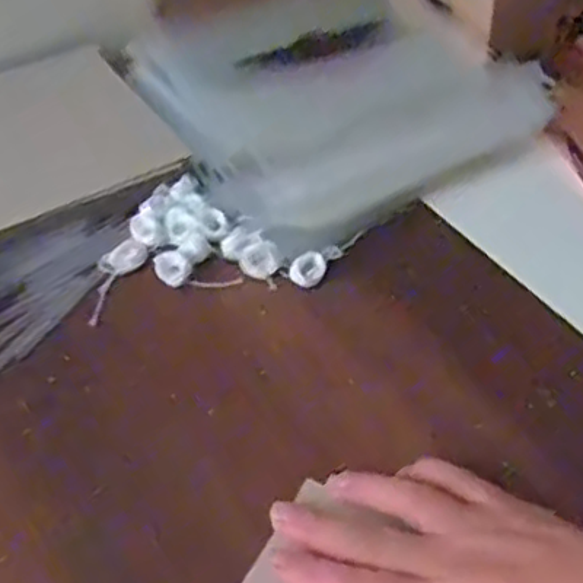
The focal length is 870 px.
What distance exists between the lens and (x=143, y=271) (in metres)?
0.505

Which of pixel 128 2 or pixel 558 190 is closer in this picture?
pixel 558 190

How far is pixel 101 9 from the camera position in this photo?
62.2cm

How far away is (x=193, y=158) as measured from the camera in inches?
21.75

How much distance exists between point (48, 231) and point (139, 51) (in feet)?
0.530

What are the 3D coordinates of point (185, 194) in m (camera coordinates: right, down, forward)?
(-0.065, -0.059, 0.534)

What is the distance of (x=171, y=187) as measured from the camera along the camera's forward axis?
540mm

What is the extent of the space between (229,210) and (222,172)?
32 millimetres

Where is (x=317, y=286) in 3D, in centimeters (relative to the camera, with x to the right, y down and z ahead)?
(1.4, -0.3, 48.7)

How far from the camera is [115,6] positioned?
24.44 inches

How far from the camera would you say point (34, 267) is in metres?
0.508

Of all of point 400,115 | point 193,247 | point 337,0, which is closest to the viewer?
point 193,247

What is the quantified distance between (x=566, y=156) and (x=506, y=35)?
0.116m

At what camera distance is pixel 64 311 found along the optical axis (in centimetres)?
49.2

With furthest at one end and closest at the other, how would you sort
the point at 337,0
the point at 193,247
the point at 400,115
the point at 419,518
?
the point at 337,0
the point at 400,115
the point at 193,247
the point at 419,518

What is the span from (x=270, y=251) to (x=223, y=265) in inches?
1.11

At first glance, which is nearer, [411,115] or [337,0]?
[411,115]

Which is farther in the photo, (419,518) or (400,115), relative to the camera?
(400,115)

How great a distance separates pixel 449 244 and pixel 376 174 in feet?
0.219

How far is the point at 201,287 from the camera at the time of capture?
0.497m

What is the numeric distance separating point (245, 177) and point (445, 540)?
0.872 ft

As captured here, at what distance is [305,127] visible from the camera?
563mm

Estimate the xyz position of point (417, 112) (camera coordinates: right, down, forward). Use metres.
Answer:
(0.084, -0.118, 0.571)
